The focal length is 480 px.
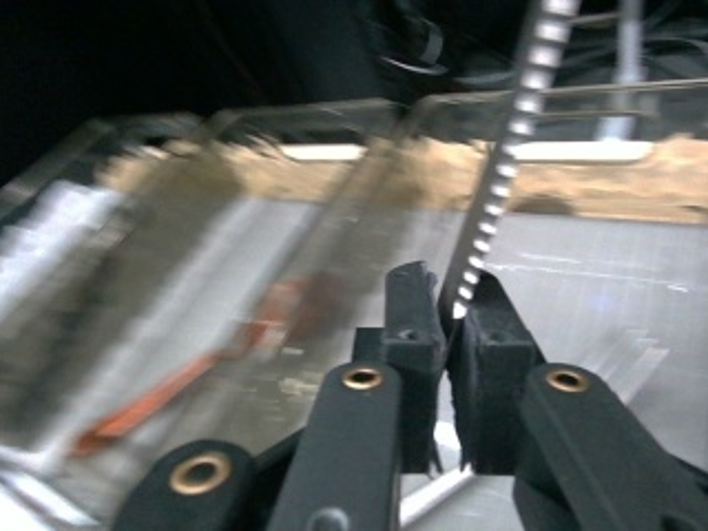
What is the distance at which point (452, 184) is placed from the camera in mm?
305

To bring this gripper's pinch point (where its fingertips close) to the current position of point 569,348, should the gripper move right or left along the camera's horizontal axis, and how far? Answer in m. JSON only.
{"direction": "right", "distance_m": 0.085}

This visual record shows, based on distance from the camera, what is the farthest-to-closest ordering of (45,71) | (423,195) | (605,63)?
(605,63) → (45,71) → (423,195)

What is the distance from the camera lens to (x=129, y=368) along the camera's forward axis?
1.103ft

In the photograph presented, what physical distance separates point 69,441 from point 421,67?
1.46 metres

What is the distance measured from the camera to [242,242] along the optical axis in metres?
0.39

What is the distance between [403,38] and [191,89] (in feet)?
2.29

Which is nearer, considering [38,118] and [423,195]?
[423,195]

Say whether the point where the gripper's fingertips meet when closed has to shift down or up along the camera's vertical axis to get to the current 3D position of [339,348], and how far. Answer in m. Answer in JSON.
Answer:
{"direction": "down", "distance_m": 0.038}

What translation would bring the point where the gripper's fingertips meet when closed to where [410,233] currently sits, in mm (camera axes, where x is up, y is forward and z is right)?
(26, 180, 18)

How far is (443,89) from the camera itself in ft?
5.25

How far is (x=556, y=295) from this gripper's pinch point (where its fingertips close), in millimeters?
158

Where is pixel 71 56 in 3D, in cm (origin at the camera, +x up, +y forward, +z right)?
(47.1, 112.4, -63.3)

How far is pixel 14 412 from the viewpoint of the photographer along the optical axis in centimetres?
32.2

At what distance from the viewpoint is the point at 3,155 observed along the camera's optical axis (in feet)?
3.43

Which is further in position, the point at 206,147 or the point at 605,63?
the point at 605,63

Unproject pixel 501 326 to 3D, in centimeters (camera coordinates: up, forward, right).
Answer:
(-1.0, 7.6, 2.4)

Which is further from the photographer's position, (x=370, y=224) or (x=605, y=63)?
(x=605, y=63)

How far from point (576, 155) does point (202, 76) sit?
1353 millimetres

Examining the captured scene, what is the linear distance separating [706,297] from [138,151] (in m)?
0.48

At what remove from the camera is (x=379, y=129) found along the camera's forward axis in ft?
1.01

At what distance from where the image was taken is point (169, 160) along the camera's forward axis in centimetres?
37.0

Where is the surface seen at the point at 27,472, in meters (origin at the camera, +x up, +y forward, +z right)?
(-0.128, 0.311, -0.201)

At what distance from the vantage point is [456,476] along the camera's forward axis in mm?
202

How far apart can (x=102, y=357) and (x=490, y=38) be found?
1.60 meters

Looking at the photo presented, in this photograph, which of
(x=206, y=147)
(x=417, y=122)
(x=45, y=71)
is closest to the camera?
(x=417, y=122)

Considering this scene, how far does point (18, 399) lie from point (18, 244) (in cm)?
17.1
